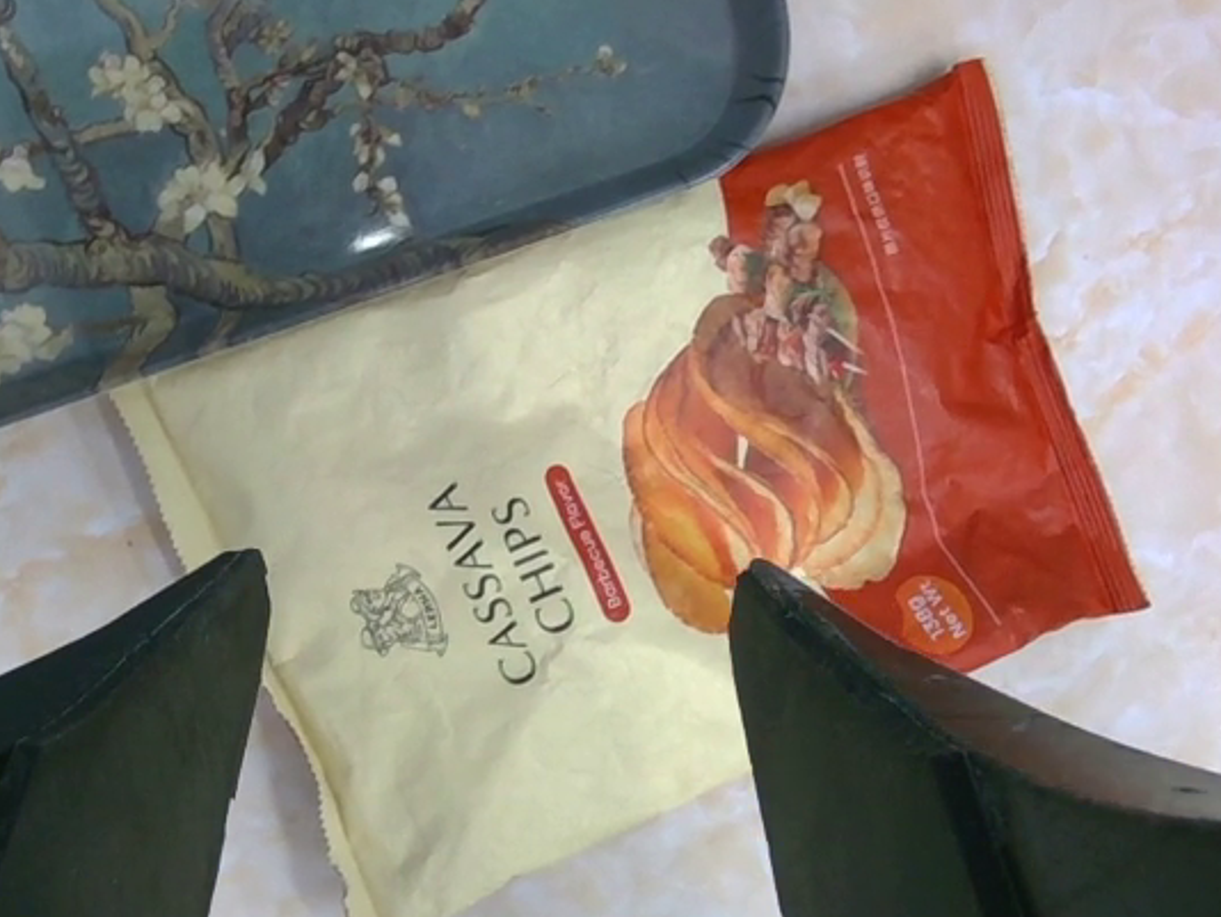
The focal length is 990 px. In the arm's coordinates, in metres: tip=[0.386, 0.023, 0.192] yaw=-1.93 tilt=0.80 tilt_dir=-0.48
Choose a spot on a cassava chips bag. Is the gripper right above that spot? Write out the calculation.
Cassava chips bag: at (739, 378)
Where the gripper would land: (428, 483)
Error right in the image ≈ 0.099 m
Error up in the image ≈ 0.032 m
Image right, in the arm's axes = (cos(yaw), sin(yaw)) = (cos(-1.93), sin(-1.93)) = (-0.352, -0.936)
Image up, in the arm's axes = (-sin(yaw), cos(yaw)) = (0.936, -0.352)
Move = error right · image right + error up · image up = 0.099 · (-0.352, -0.936) + 0.032 · (0.936, -0.352) = (-0.005, -0.104) m
New position = tip + move = (0.386, 0.023) + (-0.005, -0.104) = (0.381, -0.081) m
Distance to move = √((-0.005)² + (-0.104)²) = 0.104 m
Lined up (within 0.02 m)? 0.104 ≥ 0.02, so no
